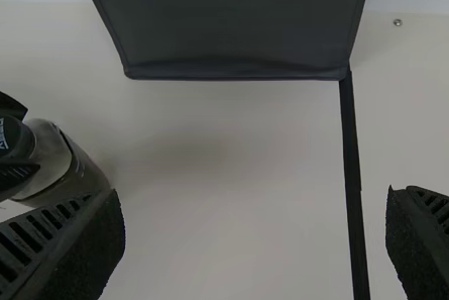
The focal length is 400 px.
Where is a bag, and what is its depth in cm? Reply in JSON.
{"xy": [196, 4], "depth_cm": 41.2}
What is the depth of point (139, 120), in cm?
49.9
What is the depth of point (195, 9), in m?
0.420
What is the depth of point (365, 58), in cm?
55.9
